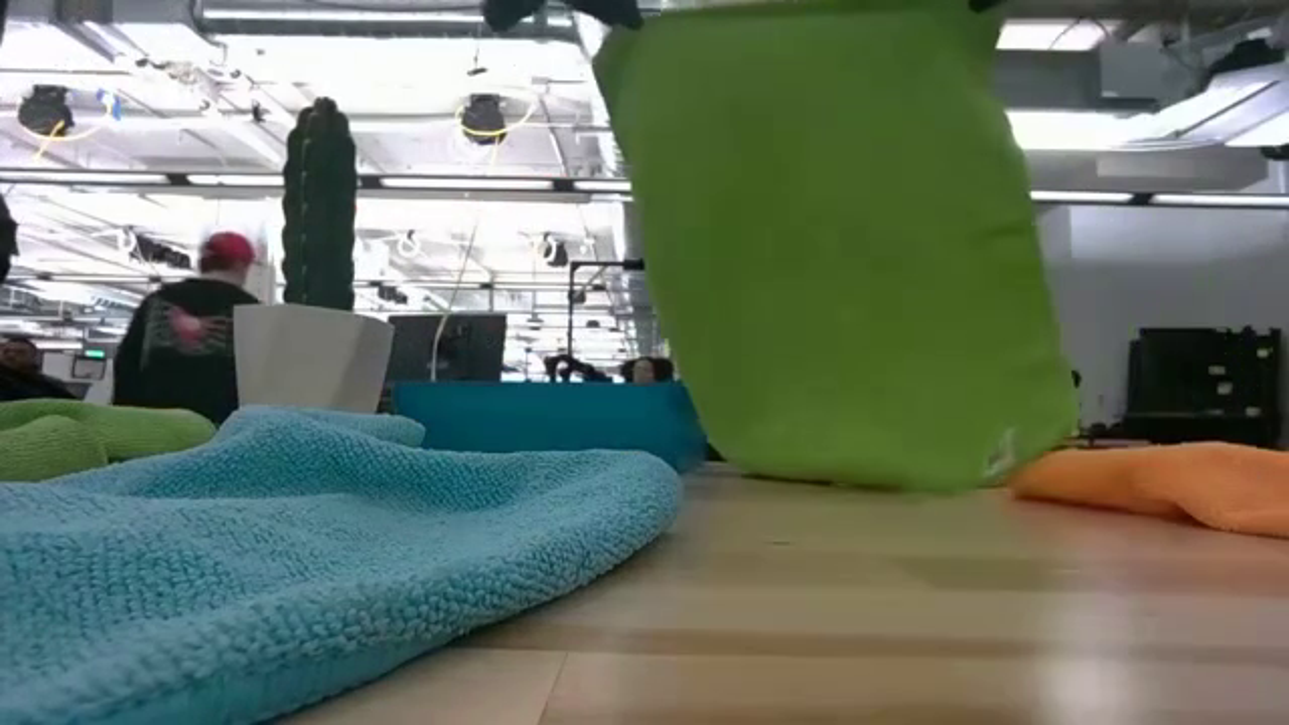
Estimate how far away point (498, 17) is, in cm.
49.7
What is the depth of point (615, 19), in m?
0.46
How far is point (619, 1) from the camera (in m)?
0.45
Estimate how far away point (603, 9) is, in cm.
45.8
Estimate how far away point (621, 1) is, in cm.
45.4
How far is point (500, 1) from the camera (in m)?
0.48
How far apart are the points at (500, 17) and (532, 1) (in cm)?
5.1
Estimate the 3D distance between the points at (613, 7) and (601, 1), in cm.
0.9
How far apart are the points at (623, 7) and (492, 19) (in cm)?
11.4
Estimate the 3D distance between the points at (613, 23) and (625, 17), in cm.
1.1
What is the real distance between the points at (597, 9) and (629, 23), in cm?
2.4
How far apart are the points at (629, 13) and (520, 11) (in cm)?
11.4
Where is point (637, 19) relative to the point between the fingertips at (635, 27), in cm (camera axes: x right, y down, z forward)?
0.1, -0.4, -0.4
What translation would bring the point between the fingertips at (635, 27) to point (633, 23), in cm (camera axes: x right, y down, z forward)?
-0.1, 0.0, -0.6
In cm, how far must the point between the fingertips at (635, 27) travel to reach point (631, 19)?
0.8
